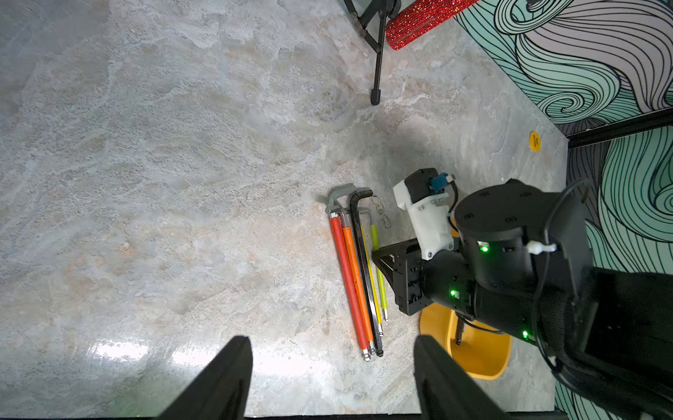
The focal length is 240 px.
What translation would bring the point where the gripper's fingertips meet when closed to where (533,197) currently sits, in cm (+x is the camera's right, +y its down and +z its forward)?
(15.4, -6.2, 8.5)

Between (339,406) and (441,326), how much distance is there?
0.181 m

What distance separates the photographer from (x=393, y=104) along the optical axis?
0.401 m

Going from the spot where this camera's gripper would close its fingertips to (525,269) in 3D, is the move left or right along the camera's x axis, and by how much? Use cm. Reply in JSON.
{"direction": "right", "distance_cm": 14.1}

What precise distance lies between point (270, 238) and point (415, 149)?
0.950 feet

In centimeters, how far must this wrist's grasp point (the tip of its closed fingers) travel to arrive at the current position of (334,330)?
25.4

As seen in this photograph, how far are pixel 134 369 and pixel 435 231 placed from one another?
1.104 feet

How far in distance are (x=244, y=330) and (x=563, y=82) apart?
88.8 cm

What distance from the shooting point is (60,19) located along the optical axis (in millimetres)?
222

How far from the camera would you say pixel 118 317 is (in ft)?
0.744

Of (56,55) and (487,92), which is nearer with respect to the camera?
(56,55)

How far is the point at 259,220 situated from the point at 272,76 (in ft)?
0.586

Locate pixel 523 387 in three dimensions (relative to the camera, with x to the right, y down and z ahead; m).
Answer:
(0.432, 0.369, 0.530)

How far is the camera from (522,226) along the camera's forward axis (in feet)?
0.538

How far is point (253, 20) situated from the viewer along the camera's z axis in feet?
0.994

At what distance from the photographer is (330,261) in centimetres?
33.1

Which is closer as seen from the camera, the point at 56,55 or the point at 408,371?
the point at 56,55

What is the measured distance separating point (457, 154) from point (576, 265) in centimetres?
35.3

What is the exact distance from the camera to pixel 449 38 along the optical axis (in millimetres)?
483

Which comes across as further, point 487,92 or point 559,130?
point 559,130

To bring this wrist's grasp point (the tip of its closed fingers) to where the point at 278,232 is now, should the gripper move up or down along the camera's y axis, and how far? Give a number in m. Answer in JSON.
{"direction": "up", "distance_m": 0.028}

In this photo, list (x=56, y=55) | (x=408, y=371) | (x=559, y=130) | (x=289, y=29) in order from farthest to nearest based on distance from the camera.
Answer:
(x=559, y=130) > (x=408, y=371) > (x=289, y=29) > (x=56, y=55)

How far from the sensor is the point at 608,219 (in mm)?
662

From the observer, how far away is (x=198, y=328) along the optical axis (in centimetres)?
25.6

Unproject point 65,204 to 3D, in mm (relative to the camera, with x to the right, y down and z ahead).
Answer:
(-245, -8, 216)

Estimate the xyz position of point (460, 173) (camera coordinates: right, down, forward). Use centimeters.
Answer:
(25.6, -7.5, 47.1)

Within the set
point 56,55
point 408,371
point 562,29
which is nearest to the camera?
point 56,55
